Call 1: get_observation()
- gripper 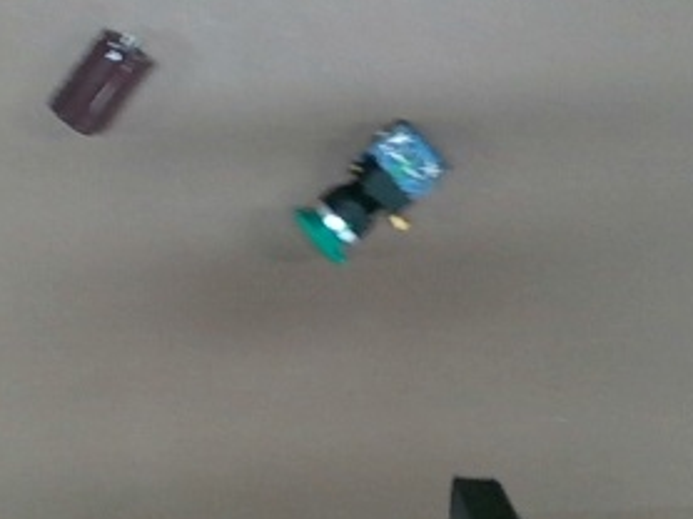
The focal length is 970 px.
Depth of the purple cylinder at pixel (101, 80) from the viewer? 18.9 inches
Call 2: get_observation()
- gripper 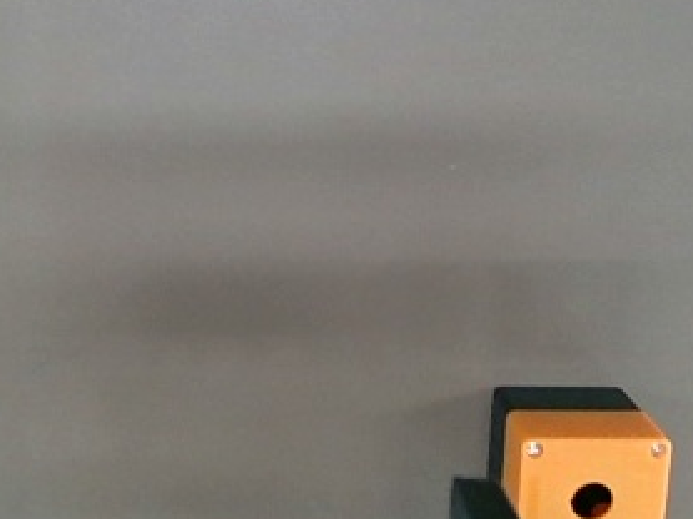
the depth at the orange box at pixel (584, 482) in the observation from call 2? 21.1 inches
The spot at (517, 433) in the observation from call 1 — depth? 22.0 inches
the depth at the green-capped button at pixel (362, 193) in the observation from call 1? 19.7 inches
